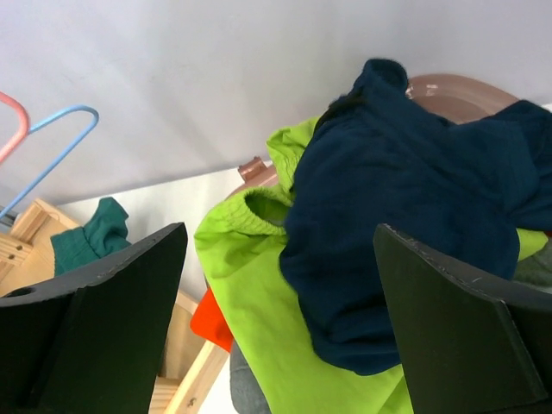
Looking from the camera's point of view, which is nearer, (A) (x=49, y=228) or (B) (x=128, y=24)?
(B) (x=128, y=24)

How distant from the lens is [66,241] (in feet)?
1.477

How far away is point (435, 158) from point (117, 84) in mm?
423

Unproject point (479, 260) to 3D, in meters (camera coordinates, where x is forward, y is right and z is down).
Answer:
(0.256, 0.160, 0.054)

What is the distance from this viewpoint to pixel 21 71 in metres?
0.464

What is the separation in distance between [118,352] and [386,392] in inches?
9.40

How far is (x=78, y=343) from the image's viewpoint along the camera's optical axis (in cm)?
7.1

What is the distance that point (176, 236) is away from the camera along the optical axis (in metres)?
0.130

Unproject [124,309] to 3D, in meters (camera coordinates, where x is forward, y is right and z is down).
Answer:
(0.090, -0.040, 0.032)

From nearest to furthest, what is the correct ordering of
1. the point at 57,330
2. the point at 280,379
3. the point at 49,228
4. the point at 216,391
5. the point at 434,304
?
the point at 57,330, the point at 434,304, the point at 280,379, the point at 216,391, the point at 49,228

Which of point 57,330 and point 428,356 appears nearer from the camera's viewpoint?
point 57,330

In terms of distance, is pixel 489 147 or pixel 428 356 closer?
pixel 428 356

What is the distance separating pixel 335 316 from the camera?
251 mm

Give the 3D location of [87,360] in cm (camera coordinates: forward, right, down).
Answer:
(7.5, -4.2, 3.8)

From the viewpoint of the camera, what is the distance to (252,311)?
284mm

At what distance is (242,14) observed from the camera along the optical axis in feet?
1.293

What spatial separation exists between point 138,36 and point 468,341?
0.459 m

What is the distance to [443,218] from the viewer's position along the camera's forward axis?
261mm

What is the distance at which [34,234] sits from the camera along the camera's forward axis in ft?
2.077

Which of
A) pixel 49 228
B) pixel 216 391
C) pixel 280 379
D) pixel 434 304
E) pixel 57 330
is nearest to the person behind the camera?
pixel 57 330

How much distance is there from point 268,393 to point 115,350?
199mm

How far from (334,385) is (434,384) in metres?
0.183
